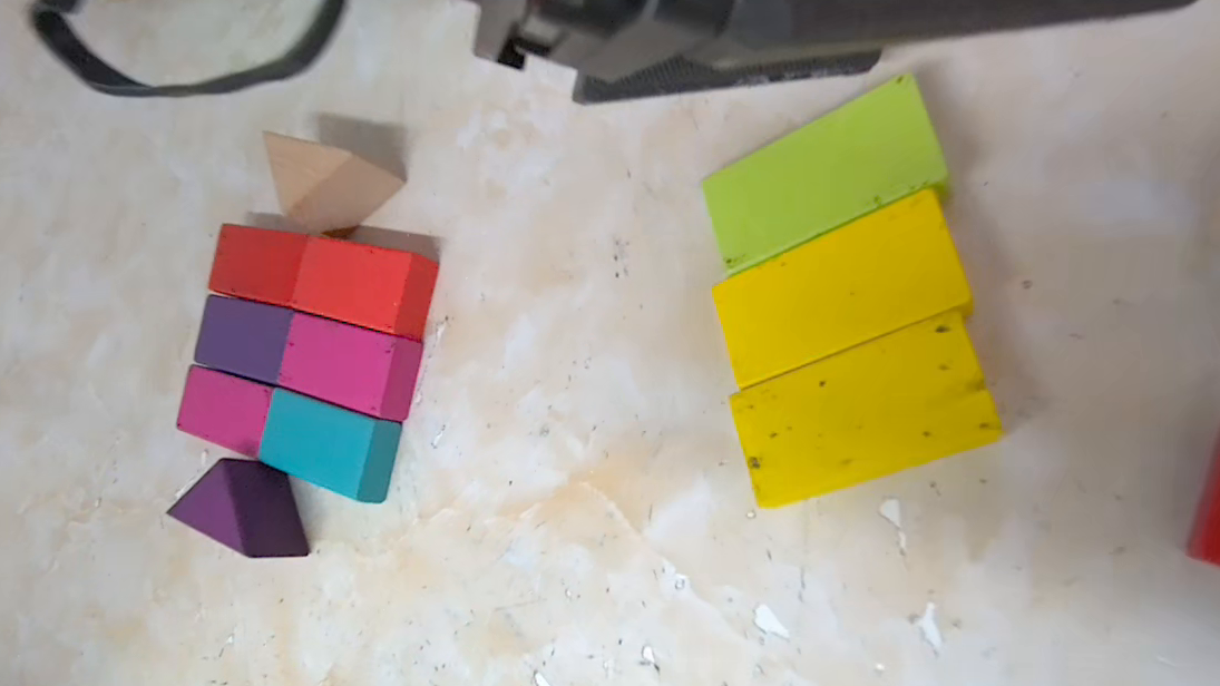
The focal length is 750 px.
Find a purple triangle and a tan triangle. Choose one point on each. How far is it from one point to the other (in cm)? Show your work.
Purple triangle: at (242, 515), depth ≈ 28.8 cm
Tan triangle: at (334, 177), depth ≈ 28.2 cm
Gap across the image ≈ 12.4 cm
Depth gap = 28.8 − 28.2 = 0.6 cm
Distance = √(gap across the image² + depth gap²) = √(12.4² + 0.6²) = 12.4 cm
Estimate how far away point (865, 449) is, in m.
0.189
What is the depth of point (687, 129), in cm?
24.1
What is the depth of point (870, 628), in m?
0.197
